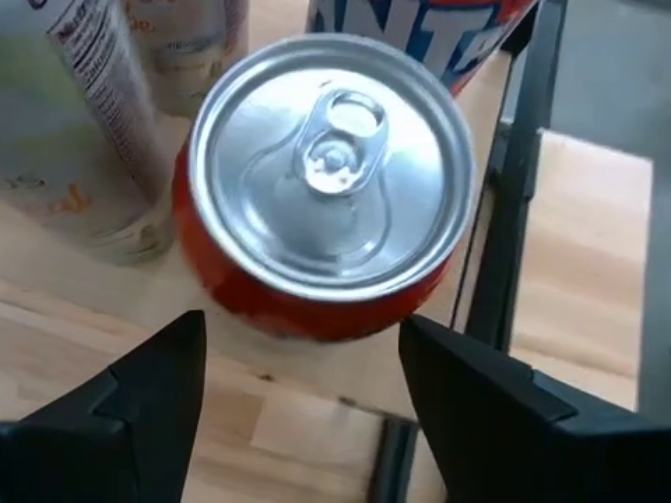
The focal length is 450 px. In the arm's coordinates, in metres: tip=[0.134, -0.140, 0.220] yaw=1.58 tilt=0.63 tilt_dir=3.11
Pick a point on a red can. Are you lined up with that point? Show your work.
Red can: at (323, 182)
Going straight down, the gripper lands at: (316, 329)
Error right in the picture ≈ -0.002 m
Error up in the picture ≈ 0.025 m
Picture right, in the arm's axes = (cos(yaw), sin(yaw)) = (cos(1.58), sin(1.58)) = (-0.009, 1.000)
Picture up, in the arm's axes = (-sin(yaw), cos(yaw)) = (-1.000, -0.009)
Move = error right × picture right + error up × picture up = -0.002 × (-0.009, 1.000) + 0.025 × (-1.000, -0.009) = (-0.025, -0.002) m
Target = tip + move = (0.134, -0.140) + (-0.025, -0.002) = (0.109, -0.142) m
Length of the move = √((-0.025)² + (-0.002)²) = 0.025 m
Lined up (within 0.02 m)? 0.025 ≥ 0.02, so no
